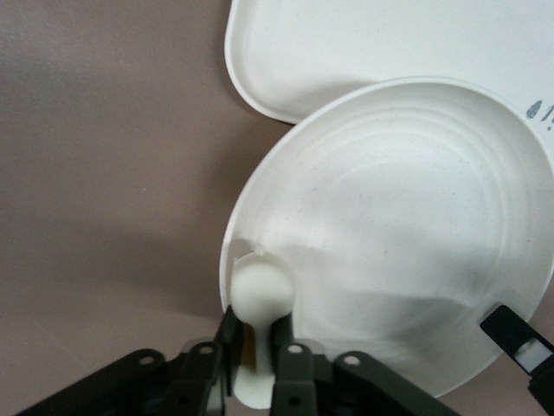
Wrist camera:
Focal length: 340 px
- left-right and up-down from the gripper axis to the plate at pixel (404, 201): 8.8 centimeters right / 6.5 centimeters up
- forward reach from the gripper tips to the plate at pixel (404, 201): 4.9 centimeters
